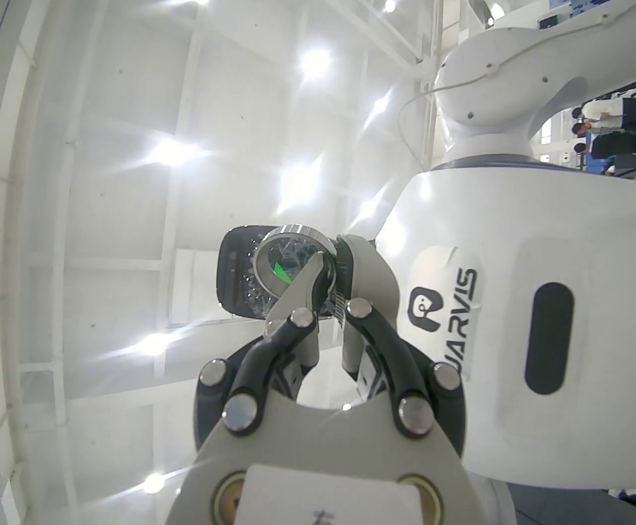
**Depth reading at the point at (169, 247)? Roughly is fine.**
8 feet.

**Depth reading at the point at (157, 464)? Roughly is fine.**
8 feet.

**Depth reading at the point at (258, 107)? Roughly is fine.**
9 feet.

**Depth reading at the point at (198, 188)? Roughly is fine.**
8 feet.

